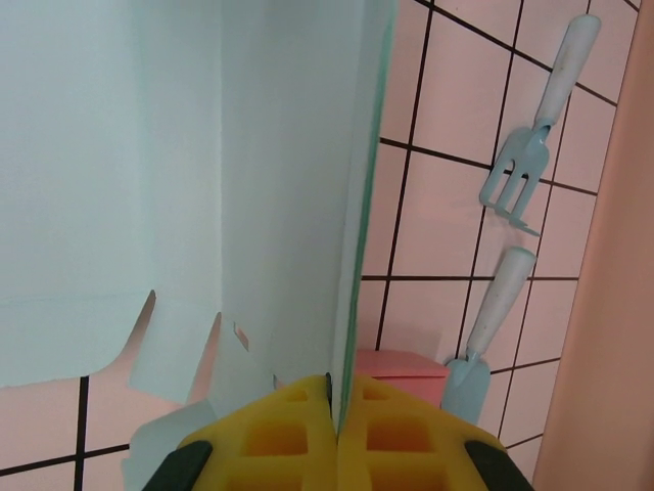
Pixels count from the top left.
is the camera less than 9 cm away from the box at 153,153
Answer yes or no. No.
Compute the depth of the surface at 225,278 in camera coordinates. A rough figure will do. Measured from the camera, the surface at 225,278 is 22 cm away.
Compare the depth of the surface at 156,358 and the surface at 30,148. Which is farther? Measured from the camera, the farther of the surface at 156,358 and the surface at 30,148 is the surface at 156,358.
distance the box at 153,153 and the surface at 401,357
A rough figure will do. distance from the box at 153,153 to the surface at 401,357 is roughly 22 cm
